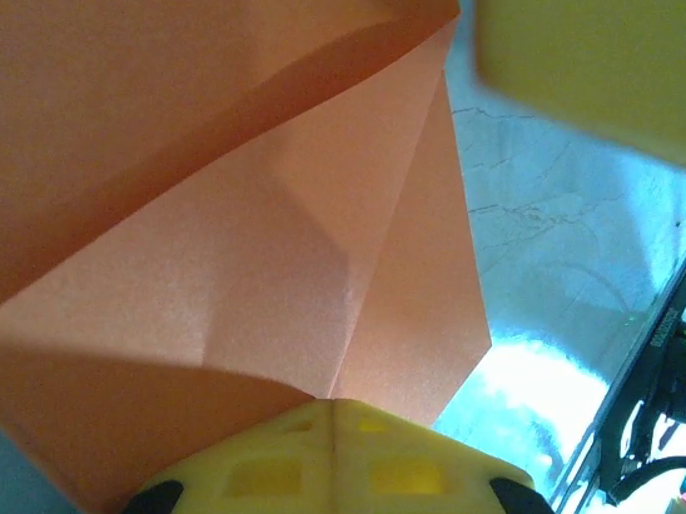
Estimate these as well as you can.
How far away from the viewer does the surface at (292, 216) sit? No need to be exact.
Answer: 8 cm.
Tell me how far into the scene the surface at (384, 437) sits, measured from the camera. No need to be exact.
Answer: 8 cm.
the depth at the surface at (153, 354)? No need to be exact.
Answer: 6 cm.
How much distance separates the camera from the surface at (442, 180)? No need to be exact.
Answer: 11 cm.
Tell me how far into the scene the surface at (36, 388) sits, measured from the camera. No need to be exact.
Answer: 5 cm.
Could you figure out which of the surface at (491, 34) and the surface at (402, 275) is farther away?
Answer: The surface at (402, 275).
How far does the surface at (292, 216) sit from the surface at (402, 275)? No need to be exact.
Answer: 4 cm.
